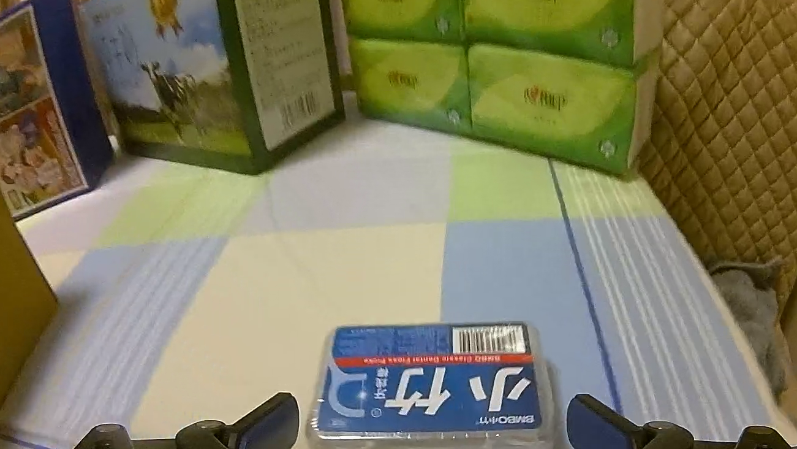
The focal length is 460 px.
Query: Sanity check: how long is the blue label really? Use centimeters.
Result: Roughly 7.5 centimeters
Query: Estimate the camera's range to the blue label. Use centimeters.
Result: Roughly 15.9 centimeters
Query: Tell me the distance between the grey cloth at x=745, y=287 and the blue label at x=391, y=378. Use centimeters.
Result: Roughly 55.5 centimeters
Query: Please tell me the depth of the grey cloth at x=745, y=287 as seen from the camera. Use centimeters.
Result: Roughly 50.8 centimeters
